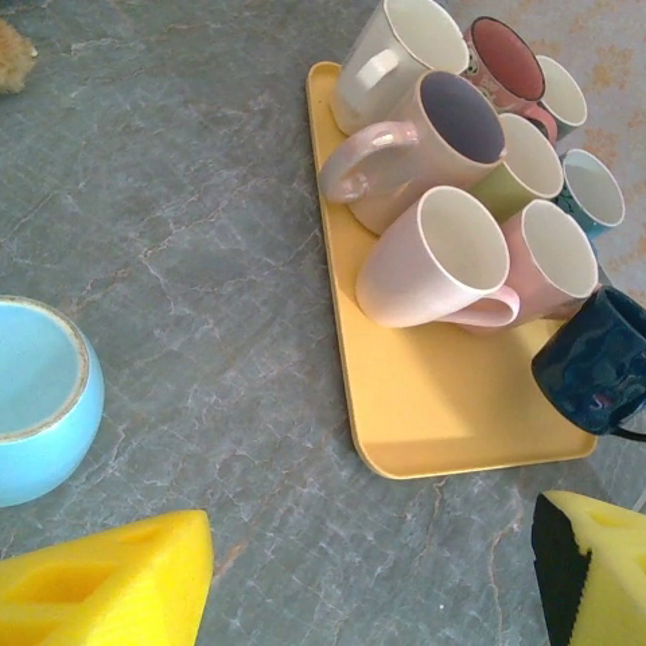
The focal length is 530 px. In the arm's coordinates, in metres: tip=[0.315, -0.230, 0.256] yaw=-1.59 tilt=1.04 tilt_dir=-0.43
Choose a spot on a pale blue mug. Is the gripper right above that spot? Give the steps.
Pale blue mug: pixel (14, 397)
Going straight down, the gripper lands at: (123, 564)
Gap right in the image ≈ -0.064 m
Gap up in the image ≈ 0.053 m
Image right, in the arm's axes = (cos(yaw), sin(yaw)) = (cos(-1.59), sin(-1.59)) = (-0.019, -1.000)
Image up, in the arm's axes = (-sin(yaw), cos(yaw)) = (1.000, -0.019)
Move = gap right × image right + gap up × image up = -0.064 × (-0.019, -1.000) + 0.053 × (1.000, -0.019) = (0.054, 0.063) m
New position = tip + move = (0.315, -0.230) + (0.054, 0.063) = (0.369, -0.167) m
Length of the move = √(0.054² + 0.063²) = 0.083 m
Lined up (within 0.02 m)? 0.083 ≥ 0.02, so no
